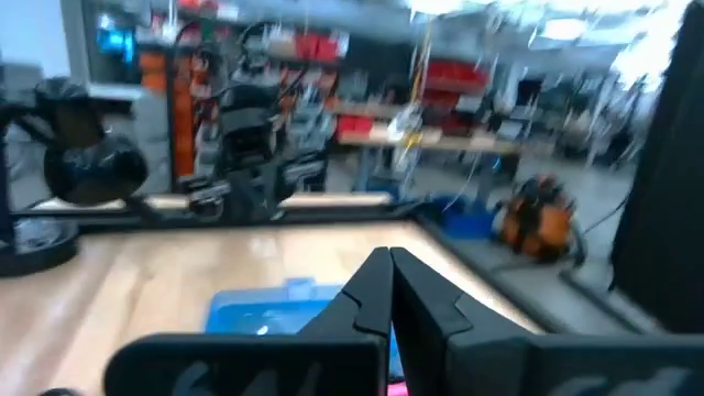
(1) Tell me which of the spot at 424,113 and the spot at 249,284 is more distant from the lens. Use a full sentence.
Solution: Looking at the spot at 424,113 and the spot at 249,284, the one further back is the spot at 424,113.
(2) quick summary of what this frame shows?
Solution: A blurry wrist-camera view of a wooden table with a blue object on it, dark gripper fingers in front, and a cluttered workshop with shelves and benches behind.
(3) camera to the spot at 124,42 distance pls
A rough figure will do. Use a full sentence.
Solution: The distance from the camera to the spot at 124,42 comes out to 12 ft.
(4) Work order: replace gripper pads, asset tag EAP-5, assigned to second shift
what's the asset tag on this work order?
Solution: EAP-5
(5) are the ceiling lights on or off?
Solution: The ceiling lights are on.
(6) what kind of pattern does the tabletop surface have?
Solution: light wood grain
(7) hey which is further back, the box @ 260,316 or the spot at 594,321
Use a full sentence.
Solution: Of the box @ 260,316 and the spot at 594,321, the one sitting further away is the spot at 594,321.
